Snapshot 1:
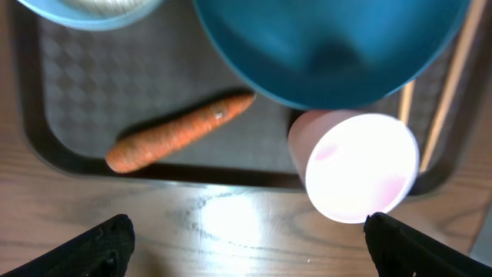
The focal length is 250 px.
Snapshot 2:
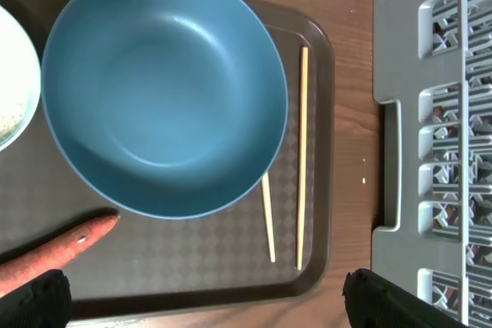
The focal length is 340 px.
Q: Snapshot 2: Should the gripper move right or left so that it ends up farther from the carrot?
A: Right.
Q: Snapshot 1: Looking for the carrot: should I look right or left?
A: Left.
